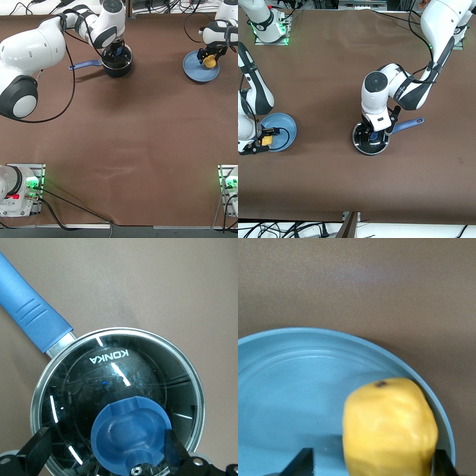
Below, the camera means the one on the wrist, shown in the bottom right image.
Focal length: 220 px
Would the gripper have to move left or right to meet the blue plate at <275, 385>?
Left.
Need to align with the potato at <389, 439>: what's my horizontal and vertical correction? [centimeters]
1.0 centimetres right / 2.8 centimetres up.
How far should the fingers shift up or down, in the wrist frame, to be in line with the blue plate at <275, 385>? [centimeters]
5.2 centimetres up.
